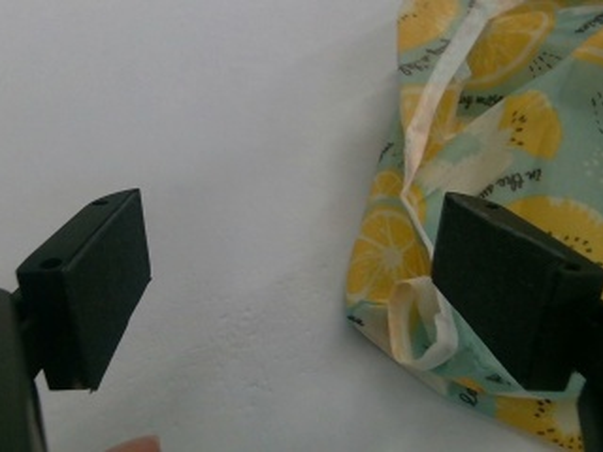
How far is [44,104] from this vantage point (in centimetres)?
19.7

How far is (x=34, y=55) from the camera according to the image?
216 mm

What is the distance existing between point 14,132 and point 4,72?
4.8cm

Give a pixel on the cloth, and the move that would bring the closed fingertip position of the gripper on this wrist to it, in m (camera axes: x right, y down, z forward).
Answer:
(524, 121), offset (0.089, -0.035, 0.053)

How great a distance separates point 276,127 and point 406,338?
0.125m

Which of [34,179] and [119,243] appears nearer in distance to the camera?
[119,243]

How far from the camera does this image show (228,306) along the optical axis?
155mm

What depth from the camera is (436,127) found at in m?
0.179

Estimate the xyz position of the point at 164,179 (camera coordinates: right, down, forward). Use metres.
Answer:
(-0.063, -0.021, 0.182)

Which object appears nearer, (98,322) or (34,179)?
(98,322)

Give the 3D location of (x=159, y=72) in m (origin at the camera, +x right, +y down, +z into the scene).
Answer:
(-0.079, -0.085, 0.220)

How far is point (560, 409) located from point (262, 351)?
100 millimetres

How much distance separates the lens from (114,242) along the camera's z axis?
0.086 m

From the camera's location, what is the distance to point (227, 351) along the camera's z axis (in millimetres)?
146

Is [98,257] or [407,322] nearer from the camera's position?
[98,257]

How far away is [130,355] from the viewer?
0.140m

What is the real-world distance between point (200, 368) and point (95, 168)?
105 millimetres

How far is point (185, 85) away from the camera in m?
0.218
